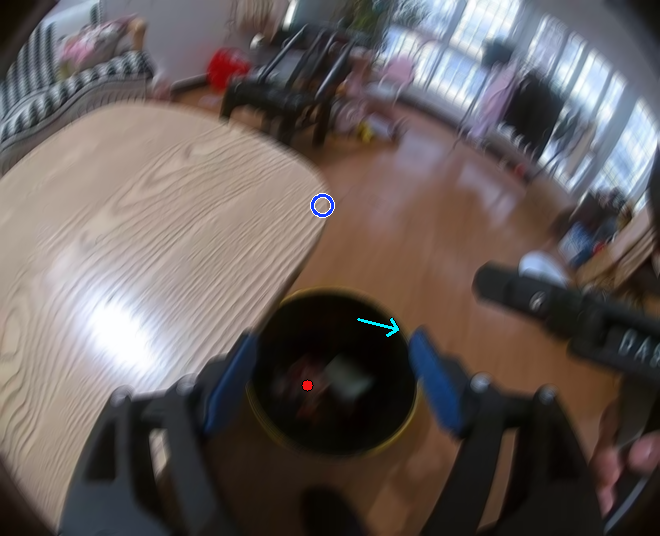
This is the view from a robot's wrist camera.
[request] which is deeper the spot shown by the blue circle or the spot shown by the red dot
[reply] the spot shown by the red dot
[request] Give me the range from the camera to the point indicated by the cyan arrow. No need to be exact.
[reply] approx. 14 in
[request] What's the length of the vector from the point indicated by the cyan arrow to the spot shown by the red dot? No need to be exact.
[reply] approx. 9 in
